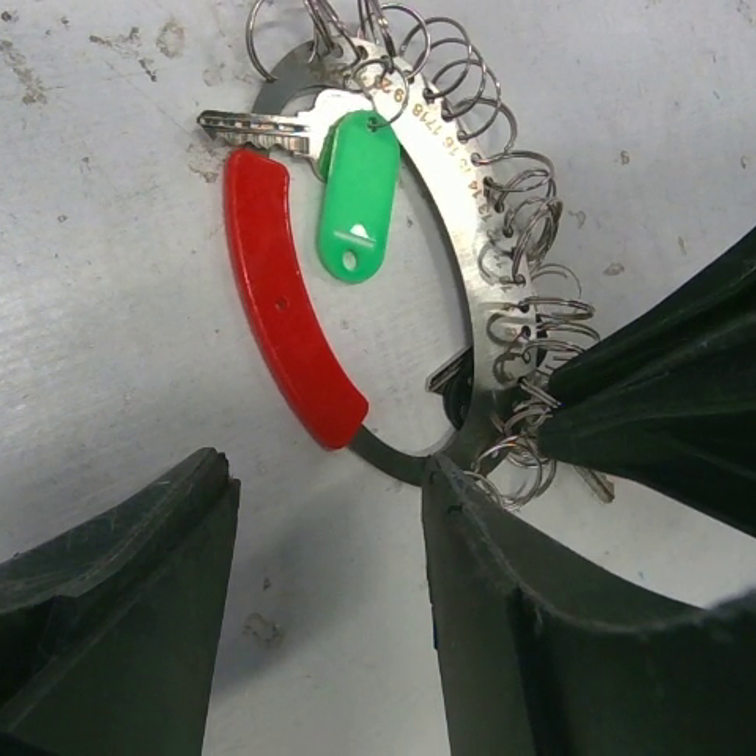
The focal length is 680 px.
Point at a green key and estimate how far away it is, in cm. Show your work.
Location: (363, 153)
Edge pixels: (340, 279), (368, 111)
Span in pixels = √((368 − 340)² + (279 − 111)²) = 170 px
Actual span ≈ 4.9 cm
Depth = focal length × actual span / span in pixels = 680 × 4.9 / 170 = 19.6 cm
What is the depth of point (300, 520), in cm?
18.1
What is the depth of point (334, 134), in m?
0.190
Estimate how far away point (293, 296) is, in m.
0.181
